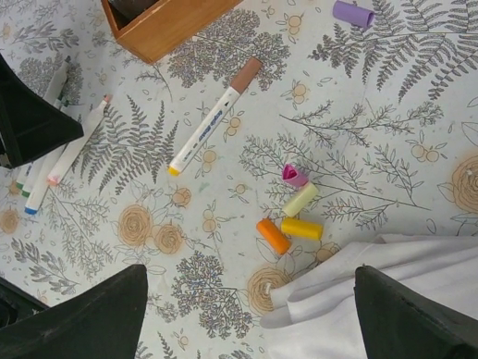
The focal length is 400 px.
finger-to-pen at (241, 79) gap (mm) = 235
the purple cap at (359, 18) depth along approach from the jaw tips (mm) = 239
the purple cap at (359, 18) offset left or right of the gripper (mm; positive means left) = -82
